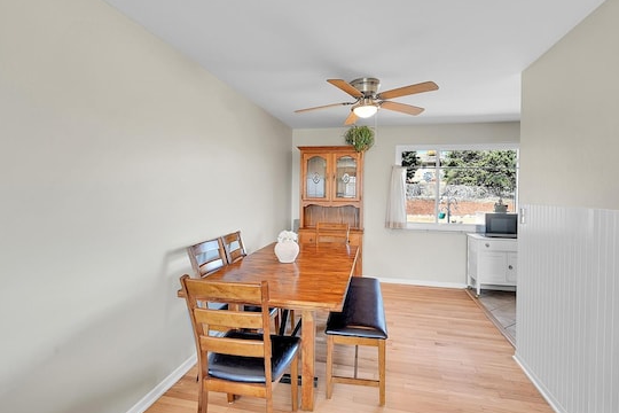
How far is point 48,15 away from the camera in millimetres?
1351

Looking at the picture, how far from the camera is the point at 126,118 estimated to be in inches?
70.3

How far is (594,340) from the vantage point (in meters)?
1.66

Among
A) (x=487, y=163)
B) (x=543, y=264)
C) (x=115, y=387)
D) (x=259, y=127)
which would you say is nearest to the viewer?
(x=115, y=387)

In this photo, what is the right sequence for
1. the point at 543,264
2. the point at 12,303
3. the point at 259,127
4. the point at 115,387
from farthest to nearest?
1. the point at 259,127
2. the point at 543,264
3. the point at 115,387
4. the point at 12,303

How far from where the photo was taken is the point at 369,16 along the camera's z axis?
1709 mm

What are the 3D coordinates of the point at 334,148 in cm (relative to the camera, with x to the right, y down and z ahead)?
(35, -84, 443)

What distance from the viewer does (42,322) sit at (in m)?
1.39

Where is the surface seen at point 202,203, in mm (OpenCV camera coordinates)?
(-888, -28, 2583)

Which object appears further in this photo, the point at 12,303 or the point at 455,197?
the point at 455,197

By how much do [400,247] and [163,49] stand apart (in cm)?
391

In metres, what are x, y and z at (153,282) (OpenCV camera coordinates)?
(-1.03, 0.50, 2.06)

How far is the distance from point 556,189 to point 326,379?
6.47ft

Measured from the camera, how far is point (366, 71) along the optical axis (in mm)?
2489

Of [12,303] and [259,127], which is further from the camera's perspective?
[259,127]

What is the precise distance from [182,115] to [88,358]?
1605mm

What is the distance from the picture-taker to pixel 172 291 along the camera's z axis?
2.26 metres

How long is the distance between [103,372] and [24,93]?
1.42 m

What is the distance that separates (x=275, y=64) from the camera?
240 cm

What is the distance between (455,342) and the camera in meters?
2.88

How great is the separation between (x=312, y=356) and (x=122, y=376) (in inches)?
43.2

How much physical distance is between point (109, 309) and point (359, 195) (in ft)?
11.1

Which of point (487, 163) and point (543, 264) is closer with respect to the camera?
point (543, 264)
